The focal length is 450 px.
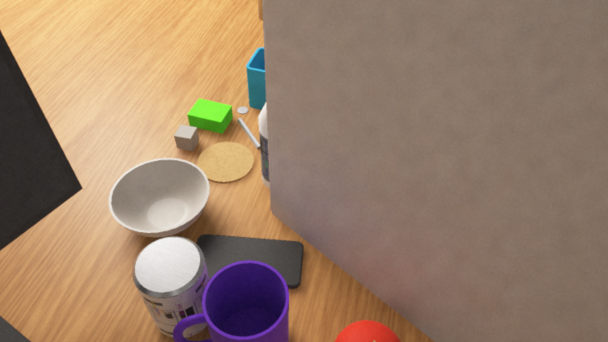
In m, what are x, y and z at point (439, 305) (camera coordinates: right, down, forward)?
(0.148, 0.147, 0.486)

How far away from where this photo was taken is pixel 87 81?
0.857 meters

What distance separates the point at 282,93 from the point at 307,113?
36mm

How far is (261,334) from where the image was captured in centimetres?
42.2

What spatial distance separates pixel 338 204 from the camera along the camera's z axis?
518 millimetres

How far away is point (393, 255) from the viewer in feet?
1.626

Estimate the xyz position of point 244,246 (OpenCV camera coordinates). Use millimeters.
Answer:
(-81, 102, 608)

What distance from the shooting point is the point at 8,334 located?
20.33 inches

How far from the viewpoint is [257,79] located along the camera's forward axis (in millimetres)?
770

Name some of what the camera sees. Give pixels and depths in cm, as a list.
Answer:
- block [210,116]: 76.1 cm
- coaster [226,162]: 72.0 cm

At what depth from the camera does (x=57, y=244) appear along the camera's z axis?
0.611m

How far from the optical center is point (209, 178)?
0.696 metres

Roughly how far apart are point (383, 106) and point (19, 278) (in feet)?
1.668

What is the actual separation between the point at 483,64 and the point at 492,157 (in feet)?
0.240

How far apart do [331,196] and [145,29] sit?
0.687m
